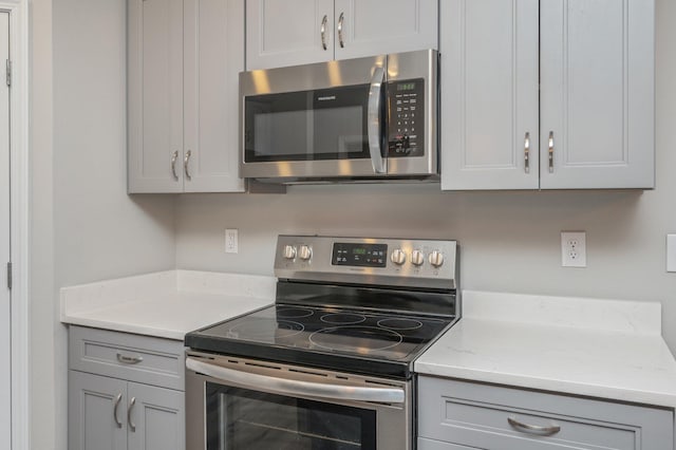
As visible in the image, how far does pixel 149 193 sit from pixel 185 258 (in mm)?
385

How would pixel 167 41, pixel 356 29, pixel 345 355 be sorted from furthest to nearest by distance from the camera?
pixel 167 41 → pixel 356 29 → pixel 345 355

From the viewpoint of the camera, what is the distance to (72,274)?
2062 millimetres

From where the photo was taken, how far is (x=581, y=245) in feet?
6.03

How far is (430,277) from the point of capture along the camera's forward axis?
6.35 feet

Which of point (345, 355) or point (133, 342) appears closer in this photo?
point (345, 355)

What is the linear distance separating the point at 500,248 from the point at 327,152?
72cm

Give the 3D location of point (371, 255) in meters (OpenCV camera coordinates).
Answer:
(0.13, 0.12, 2.05)

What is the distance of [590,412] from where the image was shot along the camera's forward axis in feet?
4.18

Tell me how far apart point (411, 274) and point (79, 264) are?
1297 millimetres

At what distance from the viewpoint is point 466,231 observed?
6.57 ft

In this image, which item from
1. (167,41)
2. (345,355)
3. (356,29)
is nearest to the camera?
(345,355)

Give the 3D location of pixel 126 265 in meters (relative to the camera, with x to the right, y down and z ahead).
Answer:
(-0.92, 0.18, 2.31)

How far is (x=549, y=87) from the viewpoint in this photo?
1.58 m

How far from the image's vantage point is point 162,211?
2514mm

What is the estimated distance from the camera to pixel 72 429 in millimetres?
2039

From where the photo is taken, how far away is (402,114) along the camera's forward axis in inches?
67.8

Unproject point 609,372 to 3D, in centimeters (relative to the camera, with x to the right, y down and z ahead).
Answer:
(69, 37, 134)

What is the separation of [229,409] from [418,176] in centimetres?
100

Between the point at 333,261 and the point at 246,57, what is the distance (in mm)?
855

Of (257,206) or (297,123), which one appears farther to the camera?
(257,206)

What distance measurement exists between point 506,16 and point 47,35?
164cm

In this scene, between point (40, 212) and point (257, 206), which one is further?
point (257, 206)
